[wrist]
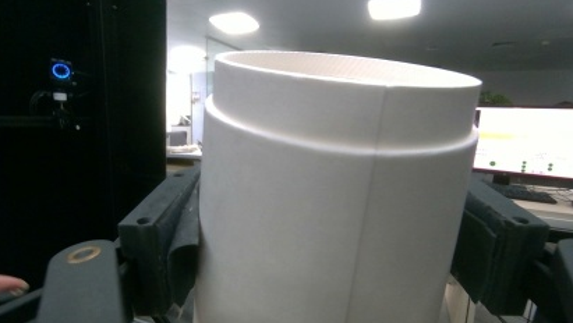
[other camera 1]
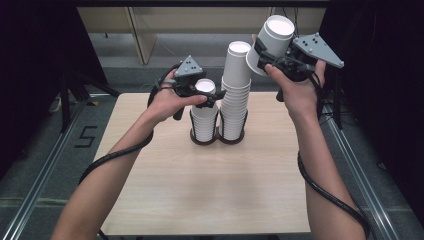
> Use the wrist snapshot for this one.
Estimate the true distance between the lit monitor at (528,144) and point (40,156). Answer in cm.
~228 cm
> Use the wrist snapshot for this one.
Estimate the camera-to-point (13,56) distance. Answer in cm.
~113 cm
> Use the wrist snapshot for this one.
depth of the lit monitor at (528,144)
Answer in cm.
~154 cm
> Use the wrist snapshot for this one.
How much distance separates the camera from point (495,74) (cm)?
~508 cm
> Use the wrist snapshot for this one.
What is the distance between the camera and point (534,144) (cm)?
~153 cm
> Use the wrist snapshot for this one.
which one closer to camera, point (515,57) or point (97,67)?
point (97,67)
